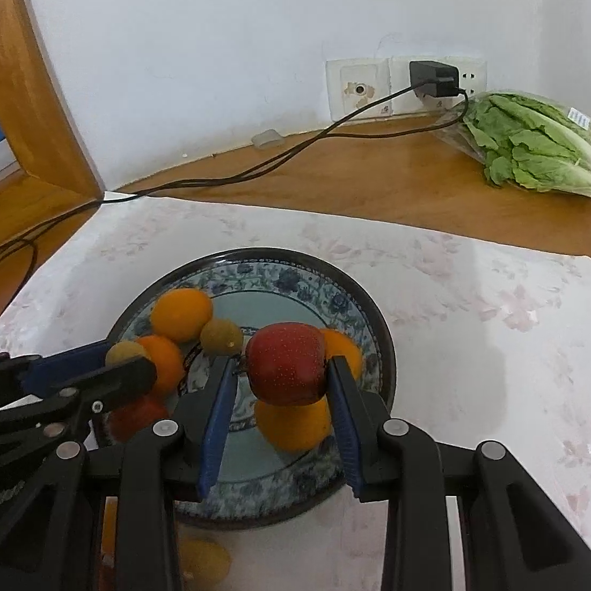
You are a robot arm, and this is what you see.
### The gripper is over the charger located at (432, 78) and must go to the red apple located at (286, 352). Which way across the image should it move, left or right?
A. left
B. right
A.

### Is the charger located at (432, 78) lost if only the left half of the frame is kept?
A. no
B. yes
B.

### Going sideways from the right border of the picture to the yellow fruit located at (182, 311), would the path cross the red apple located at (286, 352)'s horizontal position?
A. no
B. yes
B.

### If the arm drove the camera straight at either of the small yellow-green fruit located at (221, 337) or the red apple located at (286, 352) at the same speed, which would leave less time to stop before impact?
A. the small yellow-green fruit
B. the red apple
B.

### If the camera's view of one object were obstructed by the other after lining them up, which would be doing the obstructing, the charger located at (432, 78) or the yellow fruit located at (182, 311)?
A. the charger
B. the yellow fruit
B.

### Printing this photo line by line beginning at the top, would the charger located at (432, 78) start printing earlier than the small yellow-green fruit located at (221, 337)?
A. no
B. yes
B.

